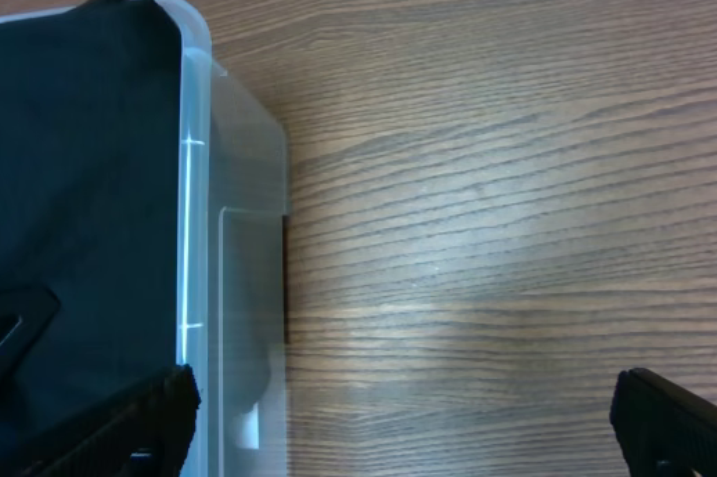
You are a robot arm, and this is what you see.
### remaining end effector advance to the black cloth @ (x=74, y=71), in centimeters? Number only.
15.6

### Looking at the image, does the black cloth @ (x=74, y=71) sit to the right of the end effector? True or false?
False

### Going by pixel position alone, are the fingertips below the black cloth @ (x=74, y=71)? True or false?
True

